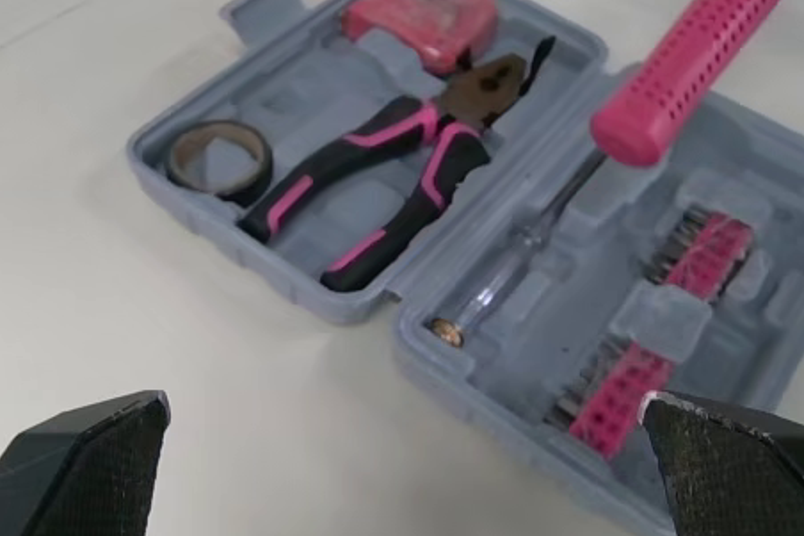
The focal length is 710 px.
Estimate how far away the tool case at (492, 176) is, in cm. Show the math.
Real span ≈ 26.4 cm
Edges: (238, 0), (786, 380)
Span in pixels = √((786 − 238)² + (380 − 0)²) = 667 px
Depth = focal length × real span ÷ span in pixels = 710 × 26.4 ÷ 667 = 28.1 cm
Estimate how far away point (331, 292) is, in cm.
24.6
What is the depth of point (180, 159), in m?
0.284
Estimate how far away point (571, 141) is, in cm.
28.8
